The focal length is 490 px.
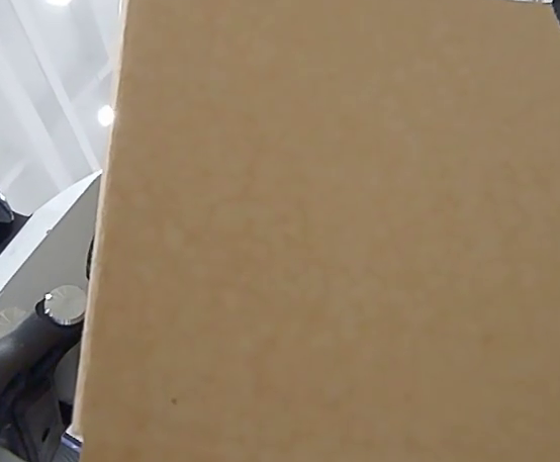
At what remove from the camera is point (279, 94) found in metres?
0.073

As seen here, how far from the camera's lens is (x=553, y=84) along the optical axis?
0.285ft

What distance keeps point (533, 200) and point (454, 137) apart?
1.3cm

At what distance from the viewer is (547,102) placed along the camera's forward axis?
0.278 feet

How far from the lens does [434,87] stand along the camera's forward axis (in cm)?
8.2

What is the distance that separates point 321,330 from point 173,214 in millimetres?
22

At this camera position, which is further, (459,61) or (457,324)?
(459,61)

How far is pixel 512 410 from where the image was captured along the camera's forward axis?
0.206 ft

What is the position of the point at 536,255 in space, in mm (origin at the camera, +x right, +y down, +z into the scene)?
(32, 3, 72)

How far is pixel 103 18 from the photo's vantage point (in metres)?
4.162

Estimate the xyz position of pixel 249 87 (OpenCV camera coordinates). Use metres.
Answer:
(-0.005, -0.021, 0.072)

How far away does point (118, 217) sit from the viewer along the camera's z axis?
0.058 m

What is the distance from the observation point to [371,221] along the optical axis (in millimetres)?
68

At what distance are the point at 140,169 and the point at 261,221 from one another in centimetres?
1.7

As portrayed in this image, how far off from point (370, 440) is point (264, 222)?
0.026 metres

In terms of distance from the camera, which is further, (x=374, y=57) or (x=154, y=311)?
(x=374, y=57)

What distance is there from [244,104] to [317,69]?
0.048ft

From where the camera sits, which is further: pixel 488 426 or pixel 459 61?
pixel 459 61

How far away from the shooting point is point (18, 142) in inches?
152.42

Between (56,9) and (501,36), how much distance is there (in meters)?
4.570

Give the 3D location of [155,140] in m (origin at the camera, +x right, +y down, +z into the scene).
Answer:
(-0.017, -0.012, 0.064)
